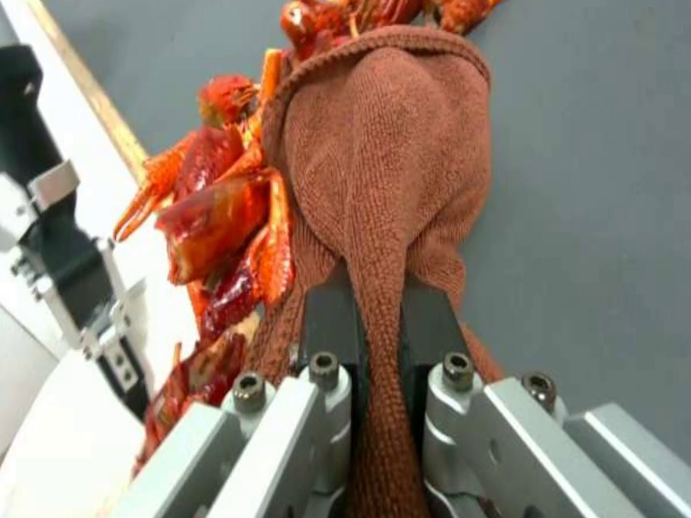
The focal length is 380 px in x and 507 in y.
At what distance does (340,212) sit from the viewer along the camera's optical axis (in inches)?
5.13

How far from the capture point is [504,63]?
235 mm

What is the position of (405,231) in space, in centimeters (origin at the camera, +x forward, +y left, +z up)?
(12.1, -1.9, 0.7)

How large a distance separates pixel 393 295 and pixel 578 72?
0.180 meters

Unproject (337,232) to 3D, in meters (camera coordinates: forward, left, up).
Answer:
(0.129, 0.003, 0.007)

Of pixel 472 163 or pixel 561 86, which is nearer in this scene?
pixel 472 163

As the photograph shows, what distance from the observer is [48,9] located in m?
0.413

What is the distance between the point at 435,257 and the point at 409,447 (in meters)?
0.055

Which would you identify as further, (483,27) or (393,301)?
(483,27)

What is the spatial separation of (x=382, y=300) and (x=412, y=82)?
0.064 metres

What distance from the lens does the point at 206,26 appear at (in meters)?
0.318

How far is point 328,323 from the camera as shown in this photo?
101 millimetres

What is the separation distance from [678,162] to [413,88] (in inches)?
5.03

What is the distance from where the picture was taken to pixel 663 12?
234mm

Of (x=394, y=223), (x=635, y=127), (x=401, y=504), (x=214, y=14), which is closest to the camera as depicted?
(x=401, y=504)

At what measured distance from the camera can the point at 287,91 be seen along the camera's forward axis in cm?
15.7

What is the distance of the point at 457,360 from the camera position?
0.295ft

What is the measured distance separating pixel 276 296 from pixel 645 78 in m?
0.210

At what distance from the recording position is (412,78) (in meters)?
0.138

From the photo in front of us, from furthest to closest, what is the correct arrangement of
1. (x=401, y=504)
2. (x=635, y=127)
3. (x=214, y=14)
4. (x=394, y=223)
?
(x=214, y=14)
(x=635, y=127)
(x=394, y=223)
(x=401, y=504)

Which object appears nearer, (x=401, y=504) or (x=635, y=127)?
(x=401, y=504)

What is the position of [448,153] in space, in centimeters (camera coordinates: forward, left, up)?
(14.0, -3.7, 2.9)

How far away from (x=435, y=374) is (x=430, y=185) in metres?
0.061
